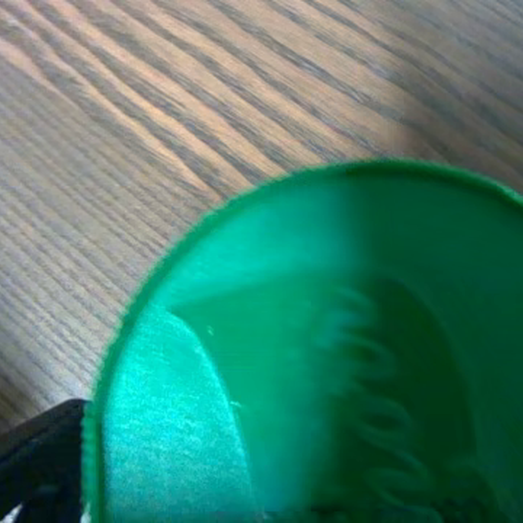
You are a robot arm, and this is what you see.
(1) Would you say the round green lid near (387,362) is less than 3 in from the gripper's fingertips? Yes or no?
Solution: Yes.
